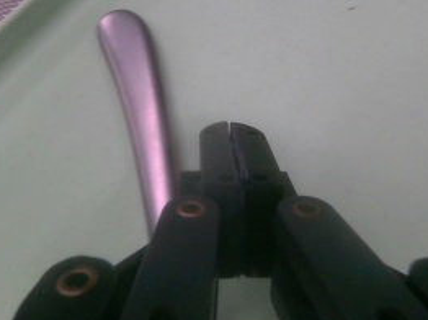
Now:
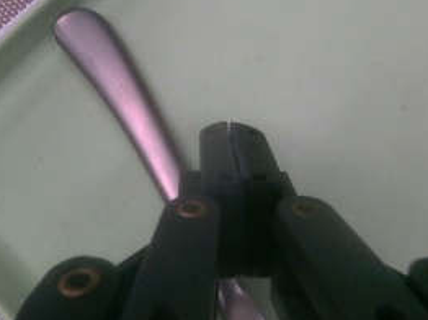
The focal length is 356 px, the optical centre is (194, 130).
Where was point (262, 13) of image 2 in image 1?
[117, 133]
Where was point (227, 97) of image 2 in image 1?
[78, 229]
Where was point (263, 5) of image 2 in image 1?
[119, 124]
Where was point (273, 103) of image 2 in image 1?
[126, 233]
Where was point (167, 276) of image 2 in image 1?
on the gripper
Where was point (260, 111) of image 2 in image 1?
[112, 244]
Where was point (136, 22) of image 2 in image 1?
out of view
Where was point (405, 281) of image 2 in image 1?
on the gripper
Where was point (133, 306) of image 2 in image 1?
on the gripper
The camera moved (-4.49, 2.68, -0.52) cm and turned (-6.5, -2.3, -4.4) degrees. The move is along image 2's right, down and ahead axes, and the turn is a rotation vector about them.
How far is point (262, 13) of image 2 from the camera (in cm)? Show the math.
Same point in image 1: (117, 133)
Lens distortion: small
Without the rotation = (117, 133) rotated by (6.5, 2.3, 4.4) degrees = (133, 87)
Parallax in x = 133 - 262 = -129 px
Pixels from centre = 133 - 194 = -61 px
Depth = (focal length × move right - pixels from centre × move ahead) / parallax = (356 × (-4.49) - (-61) × (-0.52)) / (-129) = (-1598.44 - 31.72) / (-129) = -1630.16 / (-129) = 12.6 cm
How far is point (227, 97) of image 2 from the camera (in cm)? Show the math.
Same point in image 1: (78, 229)
Lens distortion: small
Without the rotation = (78, 229) rotated by (6.5, 2.3, 4.4) degrees = (91, 178)
Parallax in x = 91 - 227 = -136 px
Pixels from centre = 91 - 194 = -103 px
Depth = (focal length × move right - pixels from centre × move ahead) / parallax = (356 × (-4.49) - (-103) × (-0.52)) / (-136) = (-1598.44 - 53.56) / (-136) = -1652 / (-136) = 12.1 cm
